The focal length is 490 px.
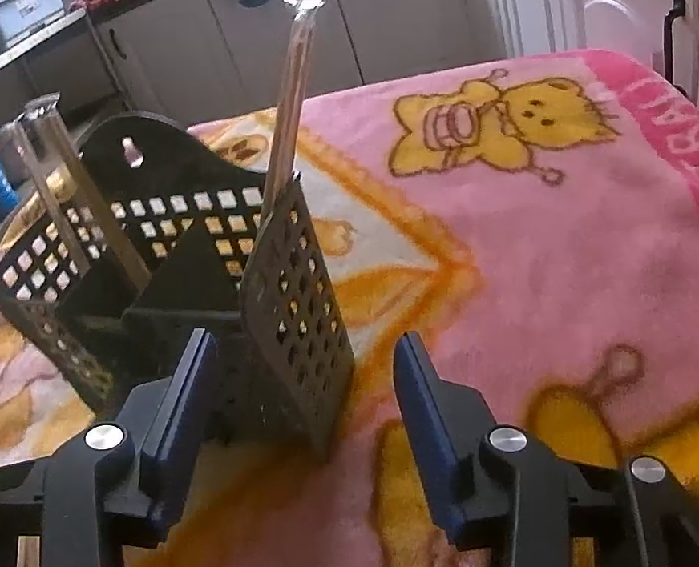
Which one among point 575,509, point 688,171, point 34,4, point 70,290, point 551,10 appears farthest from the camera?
point 34,4

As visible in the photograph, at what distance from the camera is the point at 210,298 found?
0.793ft

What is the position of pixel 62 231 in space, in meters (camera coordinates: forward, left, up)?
(0.255, 0.170, 0.027)

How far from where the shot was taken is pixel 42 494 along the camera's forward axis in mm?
65

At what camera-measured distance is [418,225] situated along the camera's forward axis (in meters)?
0.34

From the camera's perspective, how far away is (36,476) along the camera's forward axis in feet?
0.23

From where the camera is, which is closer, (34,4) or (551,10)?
(551,10)

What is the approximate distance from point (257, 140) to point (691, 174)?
0.43 metres

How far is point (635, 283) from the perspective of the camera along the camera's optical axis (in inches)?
9.97

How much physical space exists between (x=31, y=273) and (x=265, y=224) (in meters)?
0.17

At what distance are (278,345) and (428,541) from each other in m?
0.11

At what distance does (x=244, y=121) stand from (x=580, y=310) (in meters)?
0.46

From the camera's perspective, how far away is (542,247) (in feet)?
0.97

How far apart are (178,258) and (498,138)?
0.30 metres

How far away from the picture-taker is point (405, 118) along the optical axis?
46.3cm

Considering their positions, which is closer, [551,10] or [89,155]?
[89,155]

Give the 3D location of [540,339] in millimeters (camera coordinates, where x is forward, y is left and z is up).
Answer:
(249, -102, -32)

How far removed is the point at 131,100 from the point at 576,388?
1757mm

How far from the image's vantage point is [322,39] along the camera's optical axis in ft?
4.81

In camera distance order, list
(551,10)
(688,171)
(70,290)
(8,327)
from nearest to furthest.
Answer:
(70,290) → (688,171) → (8,327) → (551,10)

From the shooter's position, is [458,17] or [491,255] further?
[458,17]

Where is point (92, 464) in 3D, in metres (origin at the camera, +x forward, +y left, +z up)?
(0.069, 0.041, -0.031)

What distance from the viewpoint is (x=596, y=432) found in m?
0.20
